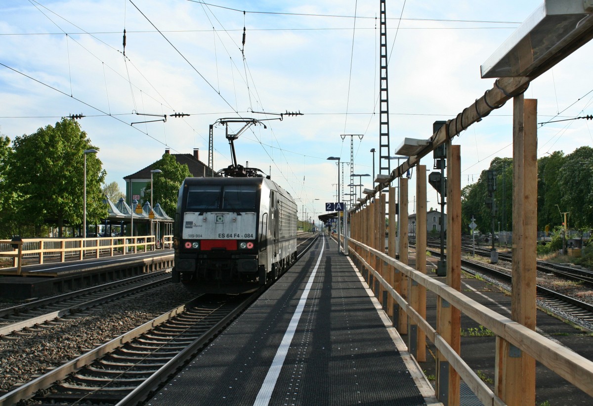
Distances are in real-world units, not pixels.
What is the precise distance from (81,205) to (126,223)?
1169 cm

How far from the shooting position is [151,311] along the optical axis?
1127 cm

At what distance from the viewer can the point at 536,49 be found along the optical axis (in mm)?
2893

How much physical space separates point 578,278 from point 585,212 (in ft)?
78.7

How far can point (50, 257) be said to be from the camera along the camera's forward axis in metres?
27.1

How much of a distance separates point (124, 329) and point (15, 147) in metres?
32.5

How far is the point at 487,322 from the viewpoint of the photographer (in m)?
3.37

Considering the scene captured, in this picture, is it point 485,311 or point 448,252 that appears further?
point 448,252

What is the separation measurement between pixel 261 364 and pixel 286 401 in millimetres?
1126

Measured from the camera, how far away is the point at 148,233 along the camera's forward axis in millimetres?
53031

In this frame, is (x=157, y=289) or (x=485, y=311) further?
(x=157, y=289)

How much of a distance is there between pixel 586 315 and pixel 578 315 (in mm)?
147

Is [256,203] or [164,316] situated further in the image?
[256,203]

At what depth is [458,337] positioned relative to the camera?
4590mm

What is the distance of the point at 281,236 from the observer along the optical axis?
56.3 feet

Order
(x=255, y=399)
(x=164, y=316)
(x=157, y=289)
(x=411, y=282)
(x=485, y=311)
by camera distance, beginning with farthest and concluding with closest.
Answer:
(x=157, y=289) > (x=164, y=316) > (x=411, y=282) > (x=255, y=399) > (x=485, y=311)

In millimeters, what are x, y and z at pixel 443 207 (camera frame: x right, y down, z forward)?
(3356, 113, 12406)

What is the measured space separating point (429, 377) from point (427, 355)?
147 cm

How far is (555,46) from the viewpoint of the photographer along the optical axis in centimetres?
279

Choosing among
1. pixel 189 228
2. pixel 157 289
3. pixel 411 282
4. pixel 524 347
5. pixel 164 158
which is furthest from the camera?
pixel 164 158

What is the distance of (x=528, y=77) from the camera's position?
3164mm

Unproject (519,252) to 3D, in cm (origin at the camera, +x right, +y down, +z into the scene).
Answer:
(133, 29, 323)

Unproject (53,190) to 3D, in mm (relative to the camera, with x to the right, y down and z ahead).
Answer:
(-15697, -798, 35125)
